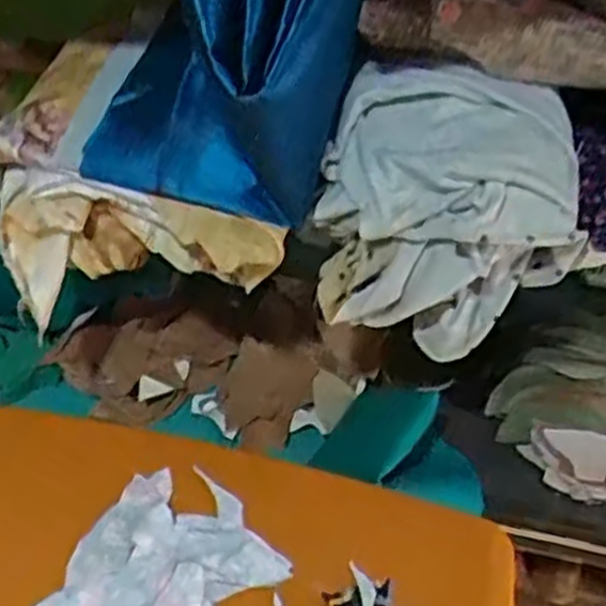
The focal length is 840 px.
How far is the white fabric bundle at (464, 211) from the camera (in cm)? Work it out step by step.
Opposite edges: (447, 65), (447, 362)
Real size ≈ 22.6 cm
Size in the image = 362 − 65 = 297 px
Distance = focal length × real size / size in the image = 840 × 22.6 / 297 = 63.9 cm
